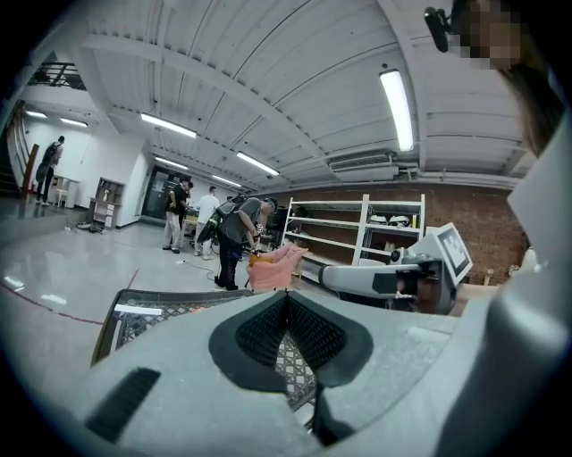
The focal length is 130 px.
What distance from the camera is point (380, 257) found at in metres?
2.372

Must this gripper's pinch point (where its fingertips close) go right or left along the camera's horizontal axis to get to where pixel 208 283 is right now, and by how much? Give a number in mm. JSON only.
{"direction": "left", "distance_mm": 1219}

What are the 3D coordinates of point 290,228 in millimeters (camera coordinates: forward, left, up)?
(4159, -111, -84)

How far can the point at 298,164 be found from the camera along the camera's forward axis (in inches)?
135.11

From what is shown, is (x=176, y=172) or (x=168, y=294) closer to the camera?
(x=168, y=294)

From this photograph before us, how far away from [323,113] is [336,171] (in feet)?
4.695

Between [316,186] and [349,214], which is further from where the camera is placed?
[316,186]

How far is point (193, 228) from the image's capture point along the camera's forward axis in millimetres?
4158

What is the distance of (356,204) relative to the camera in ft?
8.584

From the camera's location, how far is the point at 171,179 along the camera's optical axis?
15.967 ft

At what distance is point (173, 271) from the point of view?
177.1 cm

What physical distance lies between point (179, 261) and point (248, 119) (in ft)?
10.157

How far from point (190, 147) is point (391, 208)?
5612 mm

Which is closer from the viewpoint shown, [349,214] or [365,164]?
[365,164]

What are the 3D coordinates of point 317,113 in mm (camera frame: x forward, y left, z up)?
(1778, -504, 1803)

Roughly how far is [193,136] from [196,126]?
0.588m

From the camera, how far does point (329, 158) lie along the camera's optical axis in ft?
9.567

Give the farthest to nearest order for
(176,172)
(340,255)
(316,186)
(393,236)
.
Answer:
1. (176,172)
2. (316,186)
3. (340,255)
4. (393,236)

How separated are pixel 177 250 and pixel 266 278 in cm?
248.1

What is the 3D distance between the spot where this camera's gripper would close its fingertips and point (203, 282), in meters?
2.302

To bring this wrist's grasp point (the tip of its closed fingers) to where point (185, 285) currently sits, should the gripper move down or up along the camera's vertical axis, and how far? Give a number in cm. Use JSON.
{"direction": "down", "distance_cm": 79.6}

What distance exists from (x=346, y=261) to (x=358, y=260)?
732 mm

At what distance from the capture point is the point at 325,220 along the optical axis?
2921 millimetres

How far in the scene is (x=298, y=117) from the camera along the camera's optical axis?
6.367ft

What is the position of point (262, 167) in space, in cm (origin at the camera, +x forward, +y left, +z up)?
(334.6, 63.2, 152.6)

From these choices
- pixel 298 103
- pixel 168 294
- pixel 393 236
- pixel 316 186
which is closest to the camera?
pixel 168 294

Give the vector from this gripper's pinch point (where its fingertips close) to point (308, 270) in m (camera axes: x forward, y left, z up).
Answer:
(3.241, -0.568, -1.102)
